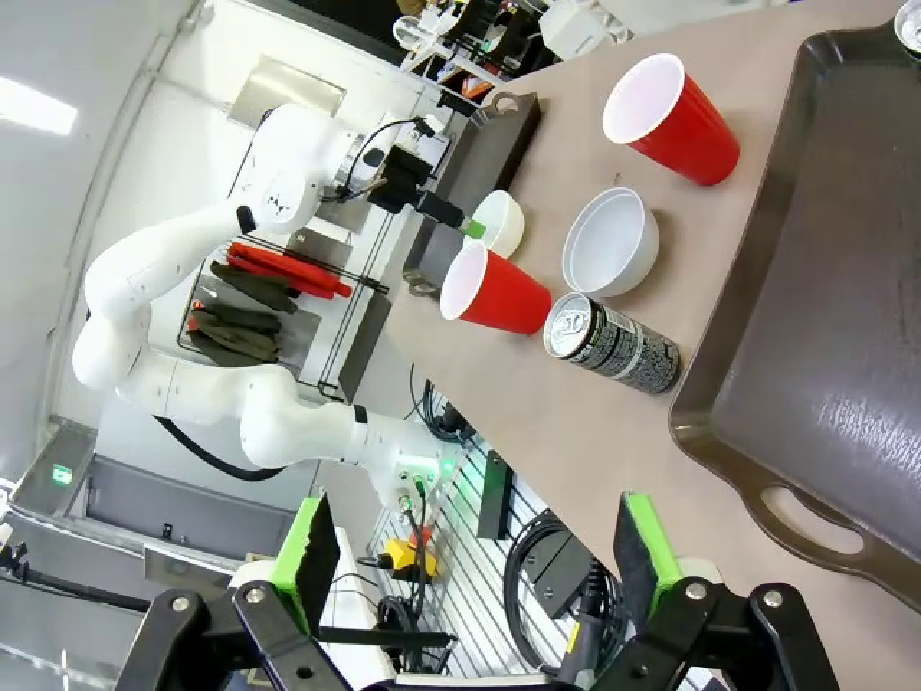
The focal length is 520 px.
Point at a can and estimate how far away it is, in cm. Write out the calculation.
Location: (599, 339)
Opposite edges: (601, 375), (625, 316)
Apparent size = √((625 - 601)² + (375 - 316)²) = 64 px
Physical size ≈ 4.9 cm
Distance from the camera = focal length × physical size / apparent size = 520 × 4.9 / 64 = 39.8 cm
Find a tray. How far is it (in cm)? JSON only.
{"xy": [797, 399], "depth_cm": 31.0}
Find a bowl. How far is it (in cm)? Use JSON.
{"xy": [612, 241], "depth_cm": 52.9}
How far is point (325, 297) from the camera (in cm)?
427.0
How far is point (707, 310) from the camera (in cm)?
41.0
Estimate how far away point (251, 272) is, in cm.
405.1
